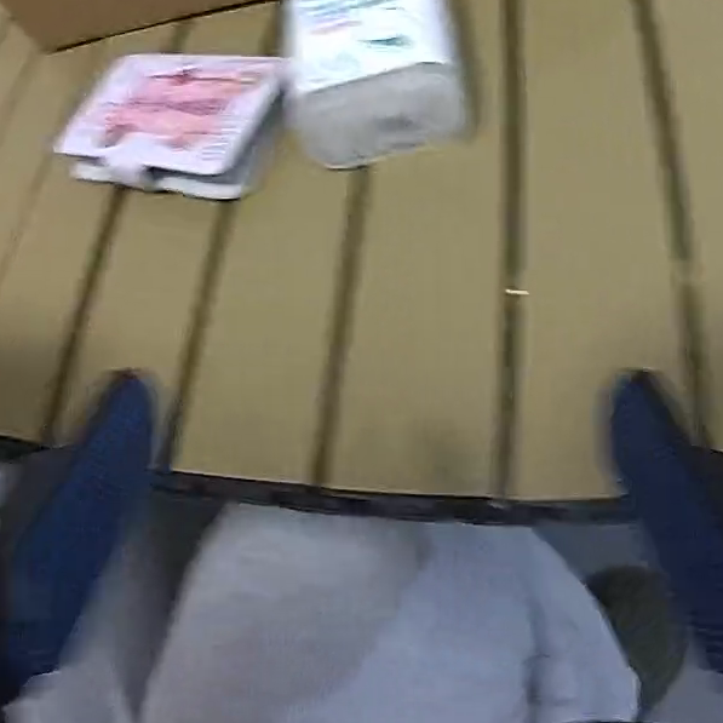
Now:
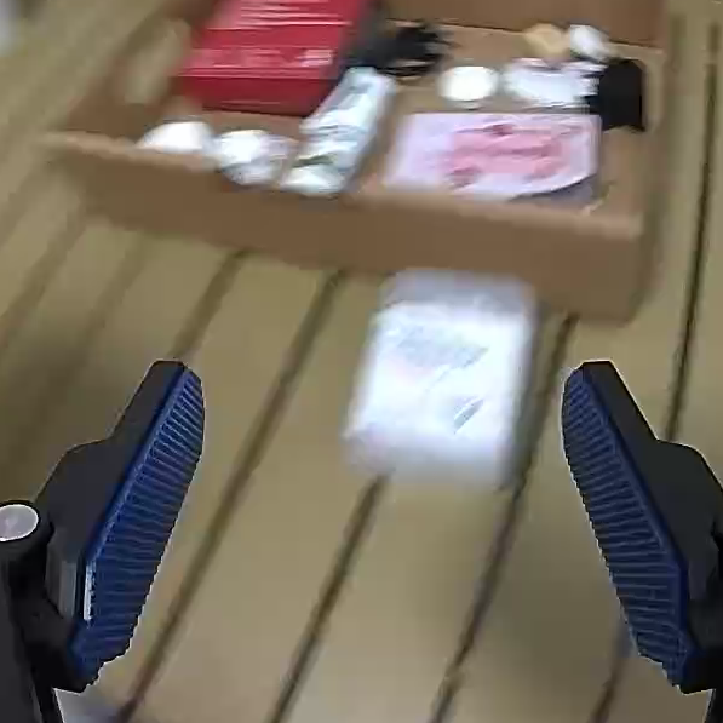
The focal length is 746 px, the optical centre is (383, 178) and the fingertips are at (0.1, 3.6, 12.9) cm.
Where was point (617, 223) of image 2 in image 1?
out of view
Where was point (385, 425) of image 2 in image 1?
[327, 81]
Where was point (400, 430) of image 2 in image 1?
[343, 82]
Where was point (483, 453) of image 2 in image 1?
[441, 81]
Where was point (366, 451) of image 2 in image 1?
[326, 127]
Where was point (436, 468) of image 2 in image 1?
[407, 126]
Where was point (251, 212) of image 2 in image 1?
out of view
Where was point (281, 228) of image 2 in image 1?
out of view
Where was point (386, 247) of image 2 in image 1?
out of view
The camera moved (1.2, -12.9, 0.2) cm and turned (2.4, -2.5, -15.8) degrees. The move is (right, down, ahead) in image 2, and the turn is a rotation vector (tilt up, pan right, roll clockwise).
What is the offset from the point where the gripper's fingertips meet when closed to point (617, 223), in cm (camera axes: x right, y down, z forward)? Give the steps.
In image 1: out of view, so can't triangulate
Estimated depth ≈ 27.7 cm
Right of the camera ≈ 9.0 cm
Down from the camera ≈ 1.7 cm
Offset = (right, down, depth) − fingertips = (9.0, 1.7, 27.7) − (0.1, 3.6, 12.9) = (8.9, -1.9, 14.8) cm
Would the fingertips close on that exact spot? no
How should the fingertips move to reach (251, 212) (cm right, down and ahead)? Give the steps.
In image 1: out of view, so can't triangulate
Estimated depth ≈ 35.0 cm
Right of the camera = (x − centre x) × depth / focal length = (251 − 383) × 35.0 / 746 = -6.2 cm
Down from the camera = (y − centre y) × depth / focal length = (212 − 178) × 35.0 / 746 = 1.6 cm
Offset = (right, down, depth) − fingertips = (-6.2, 1.6, 35.0) − (0.1, 3.6, 12.9) = (-6.3, -2.0, 22.1) cm
Would the fingertips close on that exact spot? no
